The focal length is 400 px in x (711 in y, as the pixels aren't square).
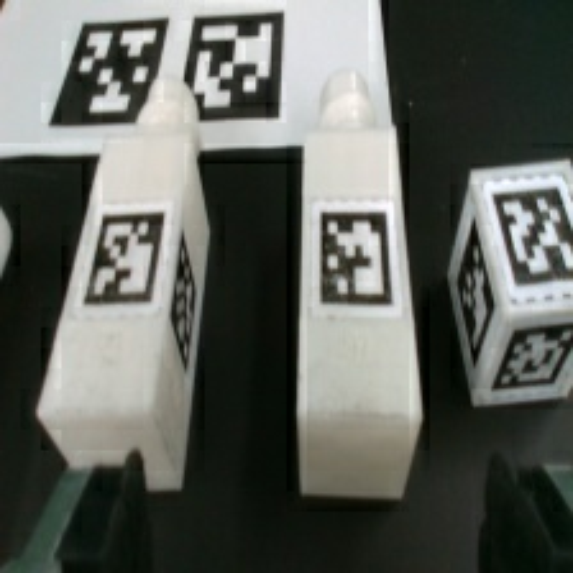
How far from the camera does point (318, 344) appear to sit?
10.6 cm

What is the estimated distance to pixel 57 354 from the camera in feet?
0.356

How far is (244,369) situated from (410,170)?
3.28 inches

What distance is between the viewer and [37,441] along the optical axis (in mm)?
133

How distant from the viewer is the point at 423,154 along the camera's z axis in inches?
6.69

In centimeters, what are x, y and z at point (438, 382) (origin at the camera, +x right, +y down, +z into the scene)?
(4.9, 1.9, 13.3)

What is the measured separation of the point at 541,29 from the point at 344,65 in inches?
3.76

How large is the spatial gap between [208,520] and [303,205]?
61 millimetres

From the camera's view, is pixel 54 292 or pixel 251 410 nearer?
pixel 251 410

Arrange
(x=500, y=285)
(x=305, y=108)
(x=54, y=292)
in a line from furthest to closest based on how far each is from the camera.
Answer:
1. (x=305, y=108)
2. (x=54, y=292)
3. (x=500, y=285)

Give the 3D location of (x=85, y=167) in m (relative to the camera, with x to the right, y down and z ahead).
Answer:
(-0.090, -0.028, 0.178)

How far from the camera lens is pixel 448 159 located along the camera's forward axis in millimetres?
168

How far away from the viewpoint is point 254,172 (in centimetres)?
17.1

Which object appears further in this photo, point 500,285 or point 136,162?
point 136,162

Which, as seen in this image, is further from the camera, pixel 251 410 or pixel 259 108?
pixel 259 108

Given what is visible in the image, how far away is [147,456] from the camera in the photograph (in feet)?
0.370

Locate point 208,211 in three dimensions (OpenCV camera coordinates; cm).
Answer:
(-3.4, -1.6, 16.5)

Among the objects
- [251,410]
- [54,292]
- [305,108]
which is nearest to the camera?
[251,410]

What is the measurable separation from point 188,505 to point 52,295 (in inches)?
2.98

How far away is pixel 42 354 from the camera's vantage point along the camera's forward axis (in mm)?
145

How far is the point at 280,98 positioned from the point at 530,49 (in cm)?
11.8

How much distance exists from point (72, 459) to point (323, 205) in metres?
0.082

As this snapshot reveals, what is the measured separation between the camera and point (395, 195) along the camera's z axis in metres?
0.123
